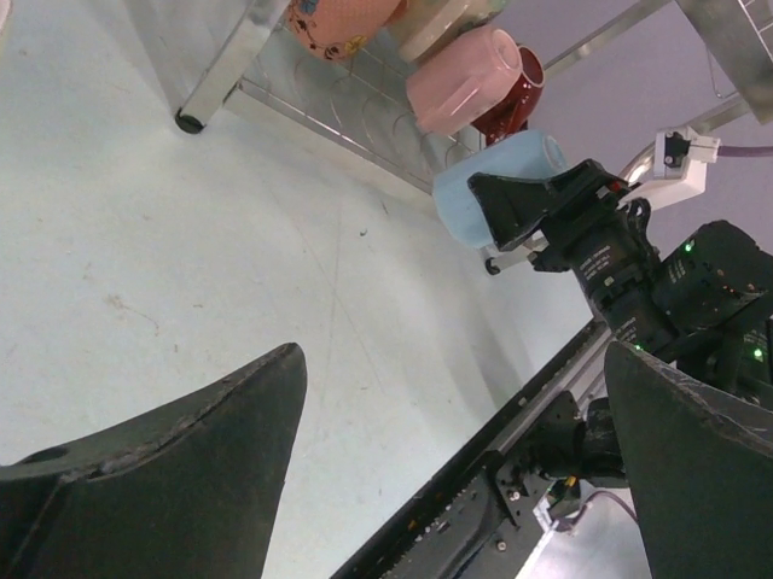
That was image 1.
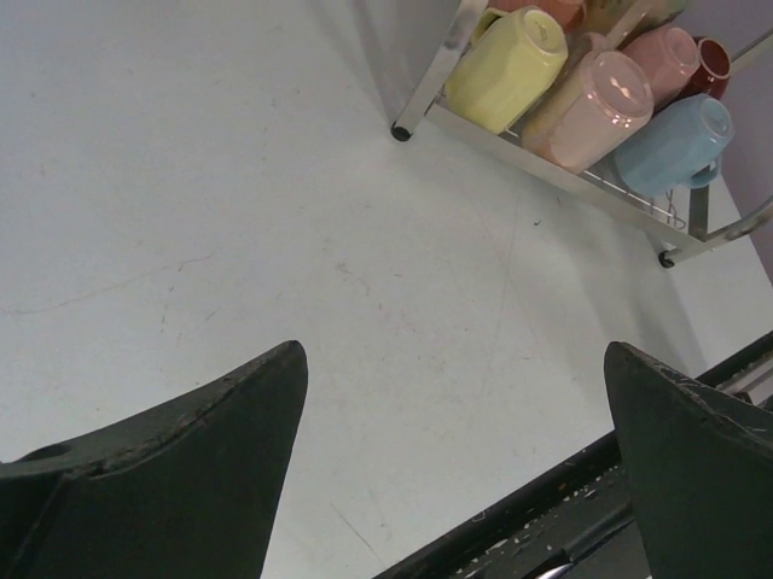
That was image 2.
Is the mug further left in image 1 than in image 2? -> Yes.
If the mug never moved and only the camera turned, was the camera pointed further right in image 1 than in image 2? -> Yes.
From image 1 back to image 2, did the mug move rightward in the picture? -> Yes.
